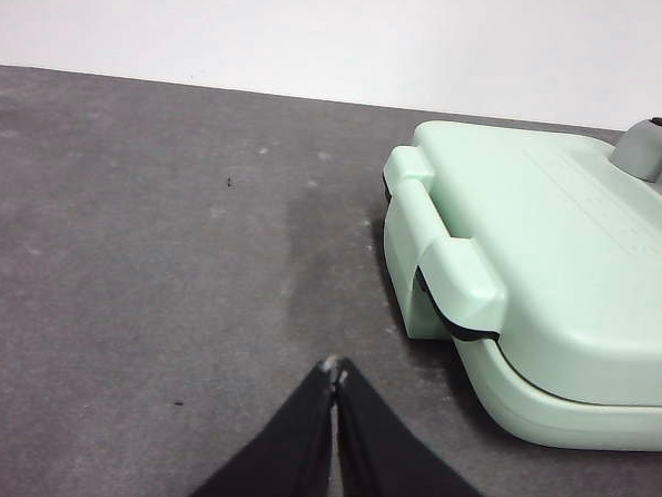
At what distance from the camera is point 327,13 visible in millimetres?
638

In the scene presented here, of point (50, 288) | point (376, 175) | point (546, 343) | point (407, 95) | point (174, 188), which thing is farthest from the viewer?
point (407, 95)

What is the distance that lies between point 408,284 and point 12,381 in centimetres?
20.9

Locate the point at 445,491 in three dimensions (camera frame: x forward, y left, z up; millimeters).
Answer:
(69, -16, -33)

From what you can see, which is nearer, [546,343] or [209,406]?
[546,343]

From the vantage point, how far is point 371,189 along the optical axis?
0.479m

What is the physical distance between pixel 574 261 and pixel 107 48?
613 millimetres

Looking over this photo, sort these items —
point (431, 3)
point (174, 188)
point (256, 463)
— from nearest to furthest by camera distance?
1. point (256, 463)
2. point (174, 188)
3. point (431, 3)

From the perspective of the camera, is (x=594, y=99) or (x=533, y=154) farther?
(x=594, y=99)

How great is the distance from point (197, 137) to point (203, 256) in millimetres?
220

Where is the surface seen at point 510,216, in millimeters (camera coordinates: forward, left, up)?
(270, -96, 17)

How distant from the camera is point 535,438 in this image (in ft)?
0.745

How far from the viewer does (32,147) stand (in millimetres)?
462

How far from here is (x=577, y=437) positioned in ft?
0.729

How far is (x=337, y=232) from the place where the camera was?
0.407m

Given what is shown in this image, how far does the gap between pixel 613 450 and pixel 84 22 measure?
2.236 ft

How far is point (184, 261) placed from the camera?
0.348m

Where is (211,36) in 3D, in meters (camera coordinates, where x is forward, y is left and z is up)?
(0.639, 0.149, 0.265)

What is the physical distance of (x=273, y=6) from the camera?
2.057 ft

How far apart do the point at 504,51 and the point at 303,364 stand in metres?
0.576

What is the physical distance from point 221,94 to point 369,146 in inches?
8.77

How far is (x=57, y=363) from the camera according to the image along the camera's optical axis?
0.262 meters

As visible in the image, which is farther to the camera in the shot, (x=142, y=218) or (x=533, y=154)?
(x=142, y=218)
